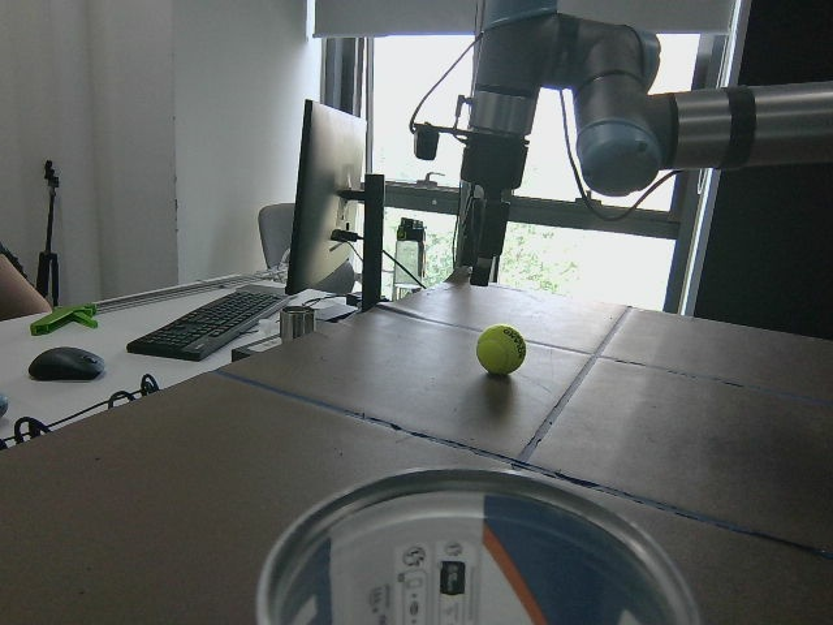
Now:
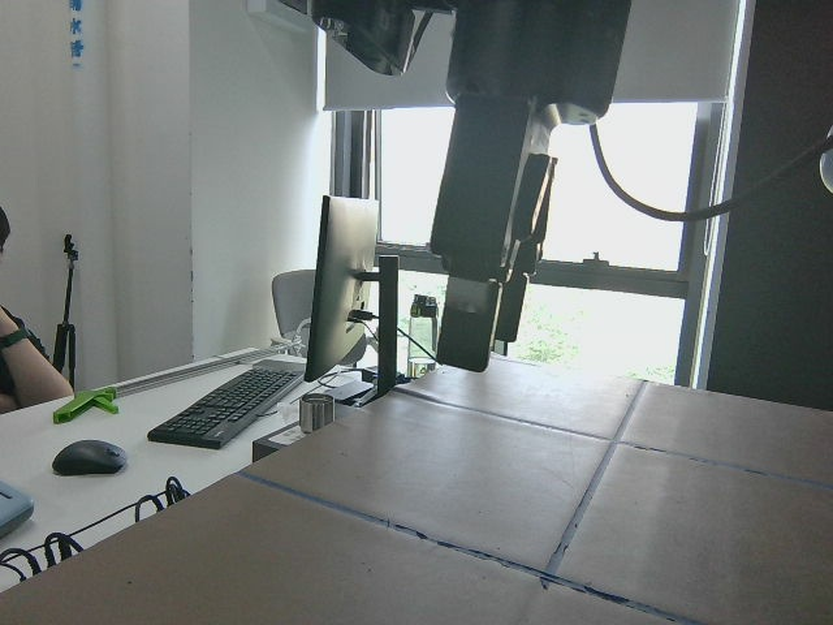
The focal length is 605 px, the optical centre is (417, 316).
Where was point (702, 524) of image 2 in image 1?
[676, 425]
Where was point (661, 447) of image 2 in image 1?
[641, 361]
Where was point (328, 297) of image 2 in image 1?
[311, 213]
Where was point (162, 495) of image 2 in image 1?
[137, 393]
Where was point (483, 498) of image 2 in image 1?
[460, 398]
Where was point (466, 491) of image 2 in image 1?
[443, 392]
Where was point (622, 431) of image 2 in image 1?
[604, 347]
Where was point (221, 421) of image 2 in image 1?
[202, 335]
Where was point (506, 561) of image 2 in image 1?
[479, 450]
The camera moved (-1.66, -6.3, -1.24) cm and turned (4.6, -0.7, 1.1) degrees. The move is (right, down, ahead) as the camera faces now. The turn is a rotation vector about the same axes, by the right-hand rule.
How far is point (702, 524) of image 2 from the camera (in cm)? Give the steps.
In image 1: (676, 425)
Lens distortion: small
Corrected for the turn = (676, 425) rotated by (-4.6, 0.7, -1.1) degrees = (692, 472)
Parallax in y = 472 − 524 = -52 px
Pixels from centre = 472 − 316 = 156 px
Depth = (focal length × move down − pixels from centre × move ahead) / parallax = (605 × (-6.3) − 156 × (-1.24)) / (-52) = (-3811.5 − (-193.44)) / (-52) = -3618.06 / (-52) = 69.6 cm
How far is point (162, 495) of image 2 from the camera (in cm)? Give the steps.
In image 1: (137, 393)
Lens distortion: small
Corrected for the turn = (137, 393) rotated by (-4.6, 0.7, -1.1) degrees = (144, 448)
Parallax in y = 448 − 495 = -47 px
Pixels from centre = 448 − 316 = 132 px
Depth = (focal length × move down − pixels from centre × move ahead) / parallax = (605 × (-6.3) − 132 × (-1.24)) / (-47) = (-3811.5 − (-163.68)) / (-47) = -3647.82 / (-47) = 77.6 cm
